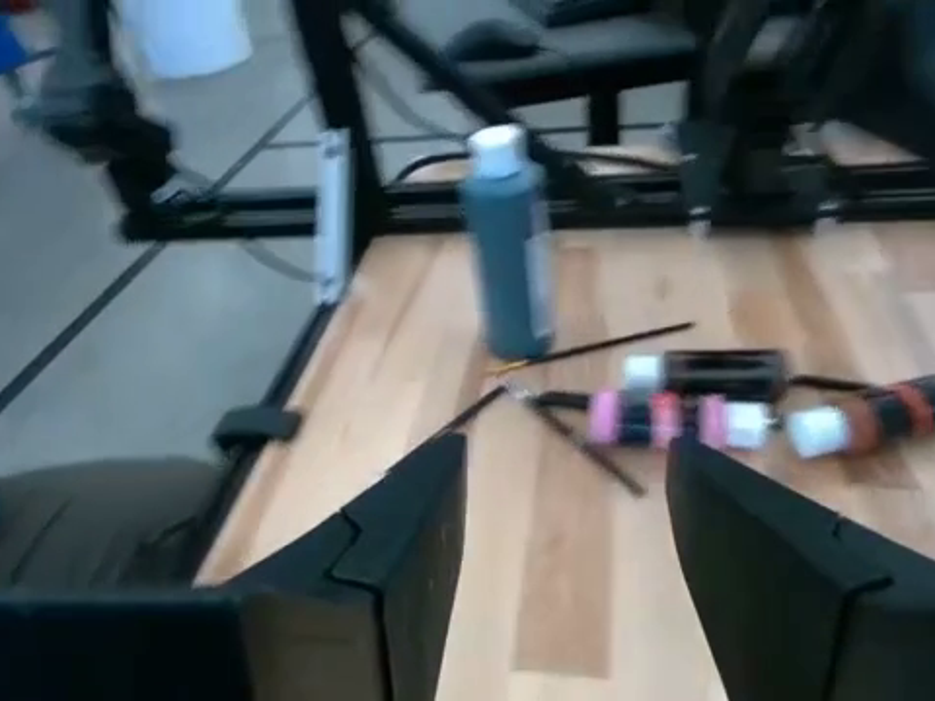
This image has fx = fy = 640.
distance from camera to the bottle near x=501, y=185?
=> about 14.9 inches
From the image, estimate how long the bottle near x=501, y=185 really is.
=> about 6.4 inches
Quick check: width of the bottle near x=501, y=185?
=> about 2.0 inches
